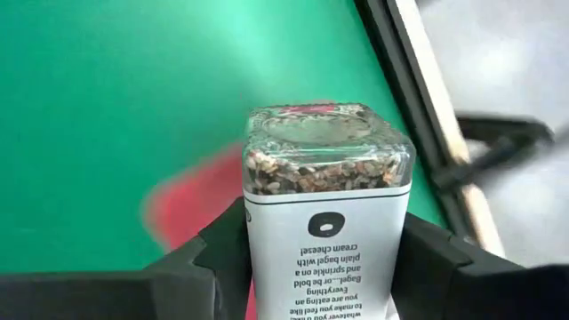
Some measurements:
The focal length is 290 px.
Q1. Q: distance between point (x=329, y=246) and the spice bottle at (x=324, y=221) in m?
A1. 0.008

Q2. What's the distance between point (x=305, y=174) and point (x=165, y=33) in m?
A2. 0.187

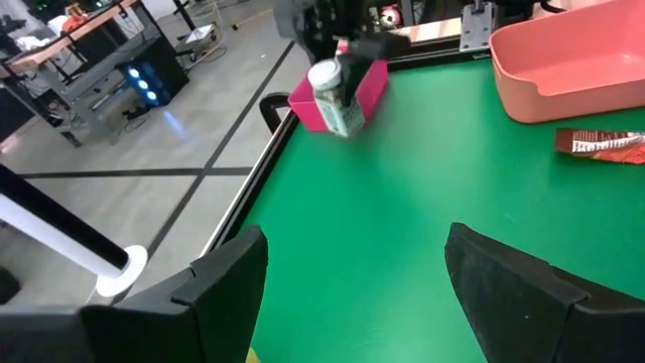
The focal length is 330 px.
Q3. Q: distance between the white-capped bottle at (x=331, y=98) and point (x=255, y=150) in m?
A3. 1.886

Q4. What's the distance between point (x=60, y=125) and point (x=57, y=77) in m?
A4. 0.719

